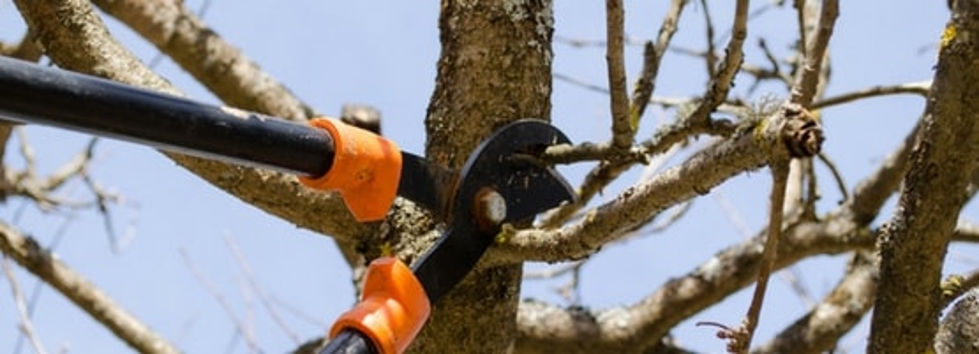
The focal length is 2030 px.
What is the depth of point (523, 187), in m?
1.190
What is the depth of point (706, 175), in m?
1.042
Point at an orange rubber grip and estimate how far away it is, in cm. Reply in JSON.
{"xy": [360, 169], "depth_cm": 107.5}
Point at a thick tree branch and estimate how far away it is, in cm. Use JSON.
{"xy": [655, 194], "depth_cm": 108.8}
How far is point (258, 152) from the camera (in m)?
1.033
